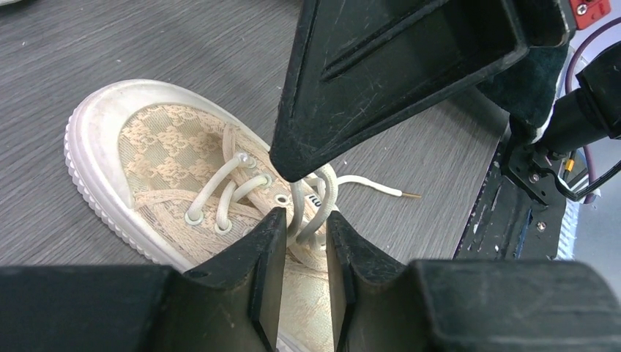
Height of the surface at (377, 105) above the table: 0.145 metres
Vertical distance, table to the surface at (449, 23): 0.169 metres
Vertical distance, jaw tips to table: 0.079 metres
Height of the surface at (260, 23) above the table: 0.000 metres
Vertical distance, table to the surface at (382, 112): 0.144 metres
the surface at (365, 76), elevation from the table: 0.150 metres
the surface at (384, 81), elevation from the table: 0.151 metres
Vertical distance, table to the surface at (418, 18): 0.166 metres
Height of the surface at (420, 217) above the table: 0.000 metres
